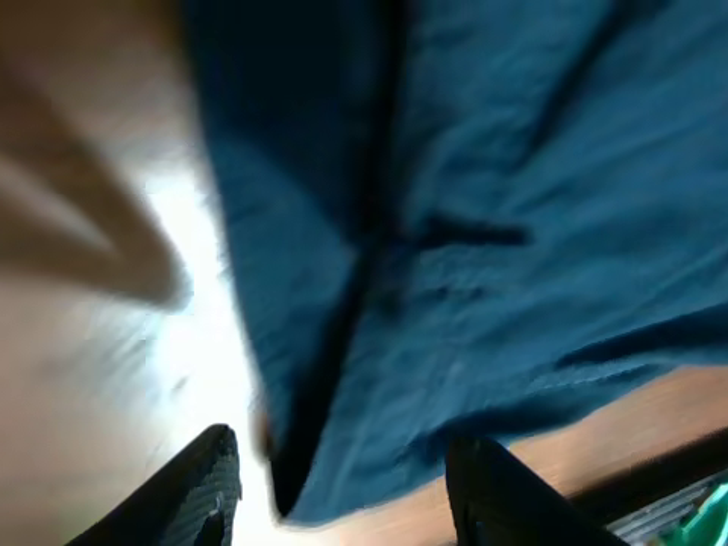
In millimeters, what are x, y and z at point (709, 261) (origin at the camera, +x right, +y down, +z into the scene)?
(134, -4, 196)

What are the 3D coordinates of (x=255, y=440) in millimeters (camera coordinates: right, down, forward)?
(-32, 49, 142)

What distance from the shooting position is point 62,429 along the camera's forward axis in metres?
0.110

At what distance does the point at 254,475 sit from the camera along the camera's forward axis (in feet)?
0.493

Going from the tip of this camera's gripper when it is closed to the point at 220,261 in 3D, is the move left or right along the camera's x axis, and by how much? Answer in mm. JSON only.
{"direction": "left", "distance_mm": 26}

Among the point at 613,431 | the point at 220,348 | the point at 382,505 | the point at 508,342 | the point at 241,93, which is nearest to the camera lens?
the point at 241,93

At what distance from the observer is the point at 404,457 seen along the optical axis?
0.176 m

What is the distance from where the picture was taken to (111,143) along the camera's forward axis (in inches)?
3.26

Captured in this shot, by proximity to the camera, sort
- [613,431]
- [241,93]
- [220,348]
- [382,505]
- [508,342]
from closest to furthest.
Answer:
[241,93], [220,348], [508,342], [382,505], [613,431]

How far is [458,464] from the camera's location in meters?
0.088

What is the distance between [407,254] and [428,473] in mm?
105

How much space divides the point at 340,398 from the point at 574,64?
105mm

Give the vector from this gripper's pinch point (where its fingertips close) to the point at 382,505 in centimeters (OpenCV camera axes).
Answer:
(1.2, 5.8, 9.9)

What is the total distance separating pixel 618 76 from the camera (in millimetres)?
126

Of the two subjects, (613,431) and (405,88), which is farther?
(613,431)

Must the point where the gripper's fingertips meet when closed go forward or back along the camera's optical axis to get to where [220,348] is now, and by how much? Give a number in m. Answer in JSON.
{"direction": "forward", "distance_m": 0.023}

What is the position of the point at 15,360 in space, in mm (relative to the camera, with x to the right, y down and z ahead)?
(-70, 18, 96)

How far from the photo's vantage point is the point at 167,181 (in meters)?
0.091

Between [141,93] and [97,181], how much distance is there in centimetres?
1.8

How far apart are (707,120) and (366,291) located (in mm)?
117

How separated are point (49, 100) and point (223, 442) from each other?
0.063m

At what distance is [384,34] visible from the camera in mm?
95

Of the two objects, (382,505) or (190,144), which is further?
(382,505)

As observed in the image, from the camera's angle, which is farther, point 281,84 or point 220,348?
point 220,348

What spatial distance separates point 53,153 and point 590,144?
12.6 cm

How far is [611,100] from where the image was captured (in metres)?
0.129

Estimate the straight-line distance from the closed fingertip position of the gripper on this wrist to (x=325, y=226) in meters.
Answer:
0.048
